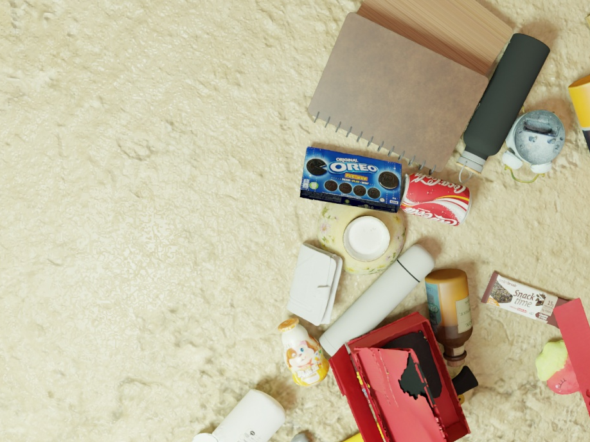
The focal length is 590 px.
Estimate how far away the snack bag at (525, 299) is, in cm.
99.3
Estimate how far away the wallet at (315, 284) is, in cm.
91.7
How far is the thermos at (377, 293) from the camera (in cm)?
94.2
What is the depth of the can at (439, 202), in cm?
91.2
